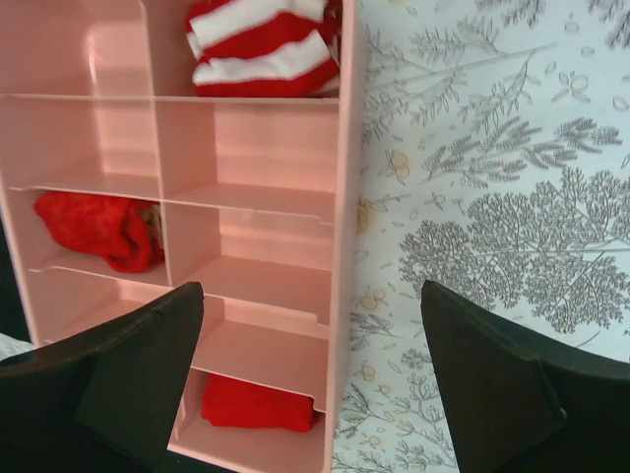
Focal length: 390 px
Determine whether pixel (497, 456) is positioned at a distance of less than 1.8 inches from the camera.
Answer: No.
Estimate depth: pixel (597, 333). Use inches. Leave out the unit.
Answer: 9.7
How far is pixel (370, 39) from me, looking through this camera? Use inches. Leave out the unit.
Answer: 9.3
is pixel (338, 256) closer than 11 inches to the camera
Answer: Yes.
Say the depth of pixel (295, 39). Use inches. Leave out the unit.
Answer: 7.5
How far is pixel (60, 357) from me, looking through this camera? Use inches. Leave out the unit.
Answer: 3.0
